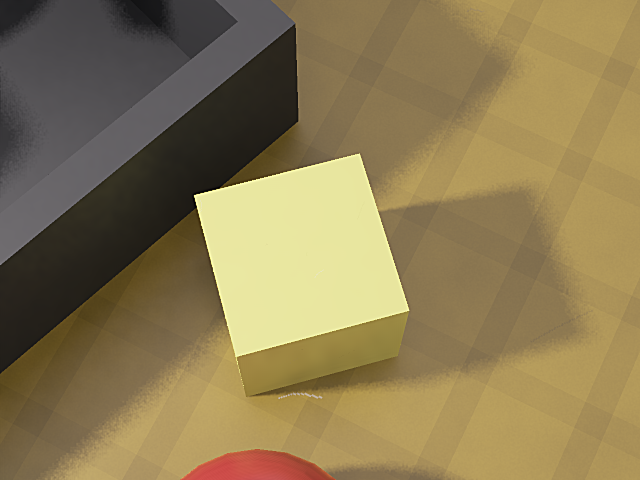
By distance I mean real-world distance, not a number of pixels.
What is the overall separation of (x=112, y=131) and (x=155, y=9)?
0.322ft

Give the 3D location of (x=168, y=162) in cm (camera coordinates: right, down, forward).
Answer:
(-5.2, -2.7, 40.7)

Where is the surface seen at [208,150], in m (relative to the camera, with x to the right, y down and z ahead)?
(-0.040, -0.032, 0.425)

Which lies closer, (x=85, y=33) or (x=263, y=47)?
(x=263, y=47)

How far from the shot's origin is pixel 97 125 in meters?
0.466

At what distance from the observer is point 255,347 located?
37.9 centimetres

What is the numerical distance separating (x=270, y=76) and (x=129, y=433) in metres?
0.137

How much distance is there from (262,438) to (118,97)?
147mm

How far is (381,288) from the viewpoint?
1.267 feet

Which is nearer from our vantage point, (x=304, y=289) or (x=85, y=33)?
(x=304, y=289)

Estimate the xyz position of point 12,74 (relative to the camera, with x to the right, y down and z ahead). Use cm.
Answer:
(-12.3, -6.6, 47.4)

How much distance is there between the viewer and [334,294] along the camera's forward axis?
1.264ft

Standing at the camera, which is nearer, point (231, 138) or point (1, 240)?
point (1, 240)

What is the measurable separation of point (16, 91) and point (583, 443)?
25.6 cm

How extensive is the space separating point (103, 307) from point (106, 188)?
0.237 feet

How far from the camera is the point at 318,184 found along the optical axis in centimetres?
39.9

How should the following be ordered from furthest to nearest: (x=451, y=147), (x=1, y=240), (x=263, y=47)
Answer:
(x=451, y=147)
(x=263, y=47)
(x=1, y=240)

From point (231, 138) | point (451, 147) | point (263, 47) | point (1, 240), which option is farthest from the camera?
point (451, 147)

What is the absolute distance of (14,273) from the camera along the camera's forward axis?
382 mm

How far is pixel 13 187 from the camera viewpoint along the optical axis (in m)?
0.457

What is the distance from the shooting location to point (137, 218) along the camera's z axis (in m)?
0.423

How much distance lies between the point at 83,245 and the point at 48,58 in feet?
0.350

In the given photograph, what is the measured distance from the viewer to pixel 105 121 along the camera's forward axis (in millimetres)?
467
